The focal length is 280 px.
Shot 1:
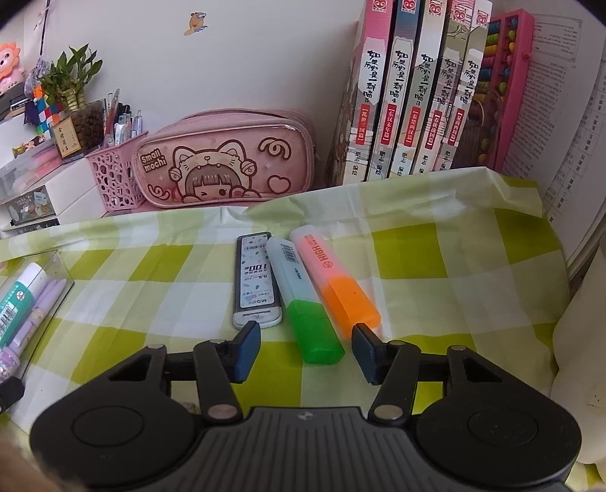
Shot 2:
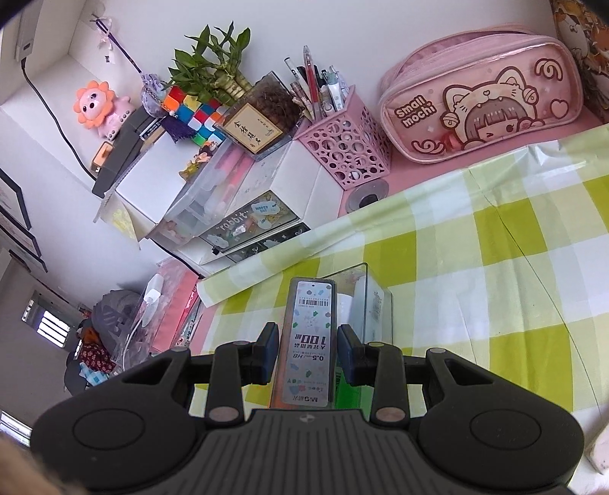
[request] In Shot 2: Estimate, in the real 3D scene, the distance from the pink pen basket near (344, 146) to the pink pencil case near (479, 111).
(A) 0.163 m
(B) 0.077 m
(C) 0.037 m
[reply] (A)
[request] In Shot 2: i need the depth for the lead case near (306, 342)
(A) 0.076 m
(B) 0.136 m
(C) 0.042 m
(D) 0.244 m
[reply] (B)
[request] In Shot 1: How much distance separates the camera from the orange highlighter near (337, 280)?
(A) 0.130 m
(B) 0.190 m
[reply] (B)
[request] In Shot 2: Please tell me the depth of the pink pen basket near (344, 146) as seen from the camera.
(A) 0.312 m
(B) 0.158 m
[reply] (A)
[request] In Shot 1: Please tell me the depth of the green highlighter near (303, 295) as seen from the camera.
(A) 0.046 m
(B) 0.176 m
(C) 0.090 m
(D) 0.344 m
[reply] (B)
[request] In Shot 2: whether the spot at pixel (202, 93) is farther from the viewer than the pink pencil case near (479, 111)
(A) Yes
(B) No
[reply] (A)
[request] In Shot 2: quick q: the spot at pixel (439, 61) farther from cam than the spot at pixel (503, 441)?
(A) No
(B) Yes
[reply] (B)
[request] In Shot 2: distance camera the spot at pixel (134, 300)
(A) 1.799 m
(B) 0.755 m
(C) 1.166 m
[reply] (B)
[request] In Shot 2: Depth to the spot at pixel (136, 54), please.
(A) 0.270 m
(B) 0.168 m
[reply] (A)
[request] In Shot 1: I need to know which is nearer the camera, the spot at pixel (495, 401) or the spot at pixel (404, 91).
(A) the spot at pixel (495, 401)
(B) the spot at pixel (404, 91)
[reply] (A)
